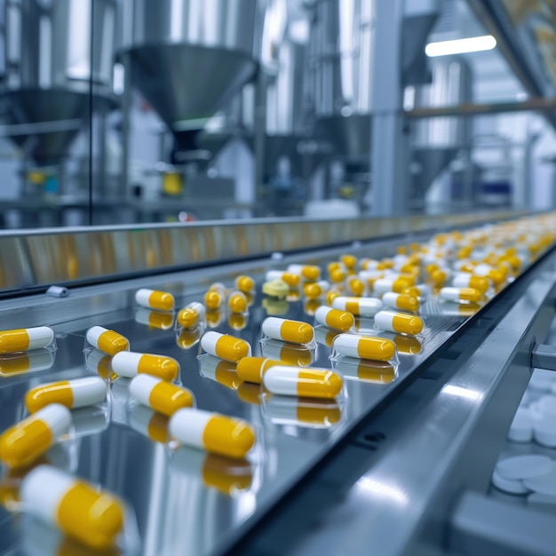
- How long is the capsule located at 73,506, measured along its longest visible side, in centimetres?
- Approximately 1.9 cm
